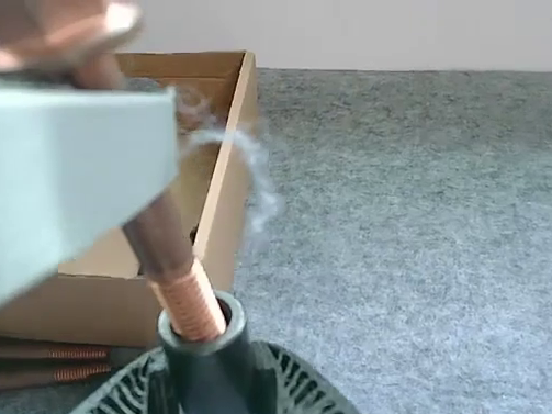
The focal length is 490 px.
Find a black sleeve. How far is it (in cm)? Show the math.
Position in the image: (209, 379)
Edge pixels: (172, 388), (254, 355)
Size in the image = sqrt((254 - 172)**2 + (388 - 355)**2) = 88 px
Physical size ~ 2.0 cm
Distance = focal length * physical size / size in the image = 490 * 2.0 / 88 = 11.1 cm
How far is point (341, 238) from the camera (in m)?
0.302
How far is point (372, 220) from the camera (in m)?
0.311
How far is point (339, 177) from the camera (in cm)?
33.8
